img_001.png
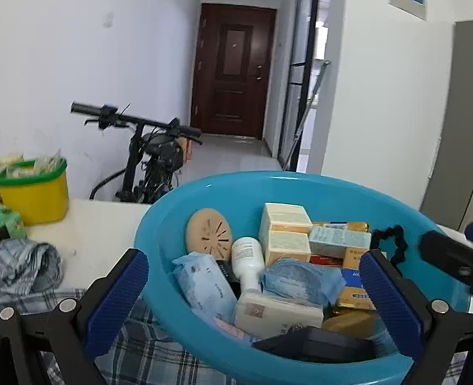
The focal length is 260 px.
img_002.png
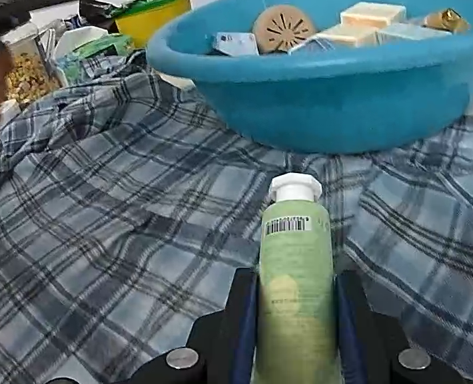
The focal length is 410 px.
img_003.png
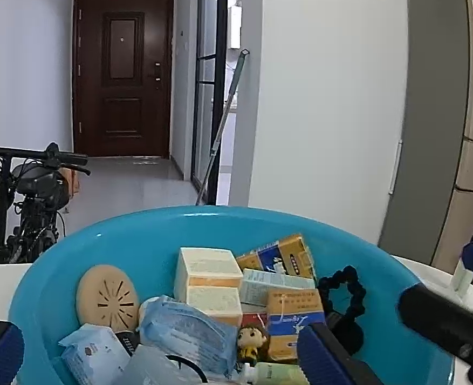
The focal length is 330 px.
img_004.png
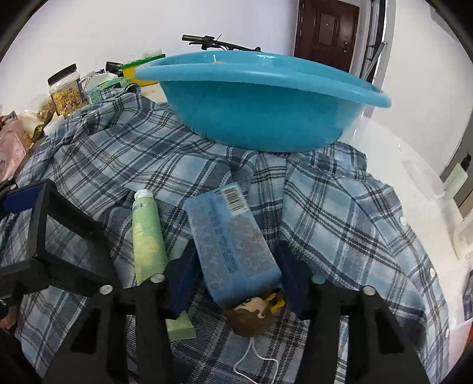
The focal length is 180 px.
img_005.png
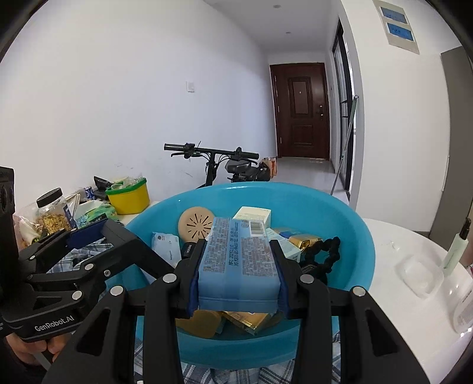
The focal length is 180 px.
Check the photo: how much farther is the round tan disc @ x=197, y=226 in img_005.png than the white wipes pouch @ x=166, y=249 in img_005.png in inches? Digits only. 3.1
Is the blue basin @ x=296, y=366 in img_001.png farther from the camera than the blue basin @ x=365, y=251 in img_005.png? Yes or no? No.
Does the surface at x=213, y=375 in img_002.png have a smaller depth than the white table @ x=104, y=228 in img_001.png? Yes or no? Yes.
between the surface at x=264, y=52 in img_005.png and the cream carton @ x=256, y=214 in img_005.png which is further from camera surface at x=264, y=52 in img_005.png
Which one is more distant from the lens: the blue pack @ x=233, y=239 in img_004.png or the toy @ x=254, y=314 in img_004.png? blue pack
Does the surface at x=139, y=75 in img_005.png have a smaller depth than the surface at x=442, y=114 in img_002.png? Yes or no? No.
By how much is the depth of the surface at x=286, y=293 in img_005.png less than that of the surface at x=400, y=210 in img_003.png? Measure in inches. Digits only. 67.6
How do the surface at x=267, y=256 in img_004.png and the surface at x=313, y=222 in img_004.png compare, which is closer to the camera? surface at x=267, y=256 in img_004.png
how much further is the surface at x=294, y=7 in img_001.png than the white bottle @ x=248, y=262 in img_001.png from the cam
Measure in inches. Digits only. 86.3
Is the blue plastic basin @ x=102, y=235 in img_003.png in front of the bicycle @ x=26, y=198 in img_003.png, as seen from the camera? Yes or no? Yes.
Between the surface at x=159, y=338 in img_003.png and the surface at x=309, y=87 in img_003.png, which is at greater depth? surface at x=309, y=87 in img_003.png
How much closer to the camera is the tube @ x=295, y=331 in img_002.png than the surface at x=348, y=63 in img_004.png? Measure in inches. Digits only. 87.8
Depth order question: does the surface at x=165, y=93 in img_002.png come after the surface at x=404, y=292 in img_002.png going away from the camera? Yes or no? Yes.
